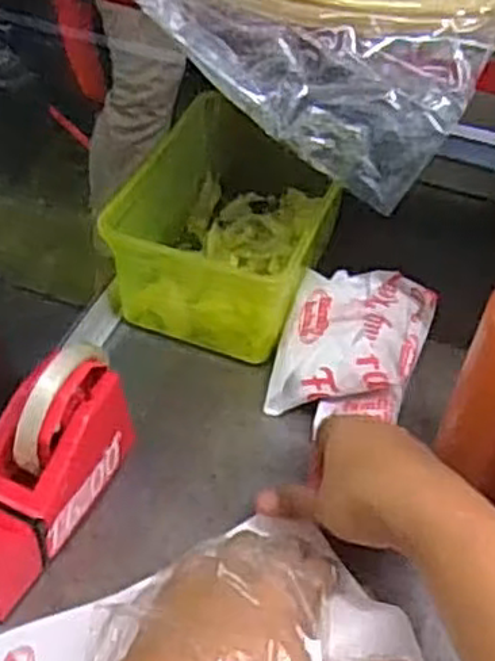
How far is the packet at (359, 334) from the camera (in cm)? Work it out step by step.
Edges: (262, 410), (435, 294)
Actual size: about 15.5 cm
Size in pixels = sqrt((435 - 262)^2 + (410 - 294)^2) = 208 px
Focal length: about 860 px
Distance = focal length * actual size / size in pixels = 860 * 15.5 / 208 = 64.1 cm
